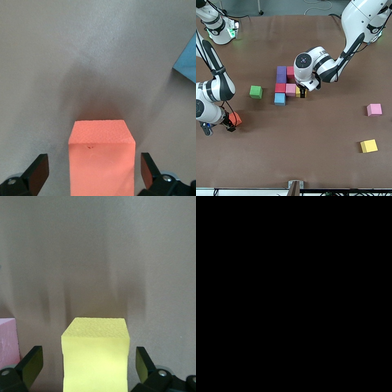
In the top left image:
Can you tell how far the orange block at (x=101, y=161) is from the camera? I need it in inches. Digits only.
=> 5.5
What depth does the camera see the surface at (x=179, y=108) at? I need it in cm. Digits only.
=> 19.1
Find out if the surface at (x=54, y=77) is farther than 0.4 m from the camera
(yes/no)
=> no
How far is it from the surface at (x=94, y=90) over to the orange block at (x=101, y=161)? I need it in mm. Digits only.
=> 81
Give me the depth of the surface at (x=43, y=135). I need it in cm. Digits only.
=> 19.5
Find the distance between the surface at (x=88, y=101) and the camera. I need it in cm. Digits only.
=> 18.9
